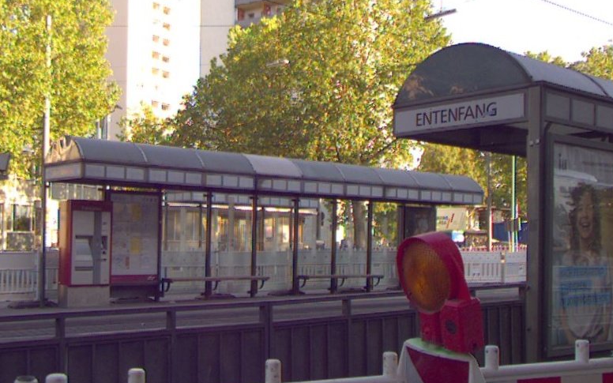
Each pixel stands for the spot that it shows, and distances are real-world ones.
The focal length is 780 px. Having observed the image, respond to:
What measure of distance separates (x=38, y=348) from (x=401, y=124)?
5.19m

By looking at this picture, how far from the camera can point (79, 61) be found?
39.6 metres

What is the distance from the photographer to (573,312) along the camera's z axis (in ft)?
24.2

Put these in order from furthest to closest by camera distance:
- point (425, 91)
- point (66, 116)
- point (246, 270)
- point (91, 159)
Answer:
point (66, 116), point (246, 270), point (91, 159), point (425, 91)

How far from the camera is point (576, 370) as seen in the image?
743 centimetres

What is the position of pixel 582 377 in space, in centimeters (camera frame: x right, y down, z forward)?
(249, 163, 740)

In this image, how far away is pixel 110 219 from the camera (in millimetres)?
15309

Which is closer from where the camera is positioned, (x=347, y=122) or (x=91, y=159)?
(x=91, y=159)

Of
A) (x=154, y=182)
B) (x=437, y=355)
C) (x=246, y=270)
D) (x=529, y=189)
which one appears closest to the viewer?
(x=437, y=355)

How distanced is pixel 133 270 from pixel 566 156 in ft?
33.8

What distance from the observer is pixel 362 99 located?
159 feet

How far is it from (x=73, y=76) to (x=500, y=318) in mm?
34767

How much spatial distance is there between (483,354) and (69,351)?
5176 millimetres

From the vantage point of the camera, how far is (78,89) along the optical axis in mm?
38505

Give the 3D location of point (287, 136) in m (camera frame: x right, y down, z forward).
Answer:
(-1.42, -3.58, 53.33)

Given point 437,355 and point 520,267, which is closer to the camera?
point 437,355

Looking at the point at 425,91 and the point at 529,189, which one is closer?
the point at 529,189

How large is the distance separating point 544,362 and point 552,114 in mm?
2105

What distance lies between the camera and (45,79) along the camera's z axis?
36600mm

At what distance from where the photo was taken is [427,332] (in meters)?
6.03

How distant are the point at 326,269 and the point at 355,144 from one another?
30633mm

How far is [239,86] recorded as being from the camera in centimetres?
6056

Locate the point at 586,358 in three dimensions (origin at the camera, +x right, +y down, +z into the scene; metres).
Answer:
(2.57, 1.50, 7.56)
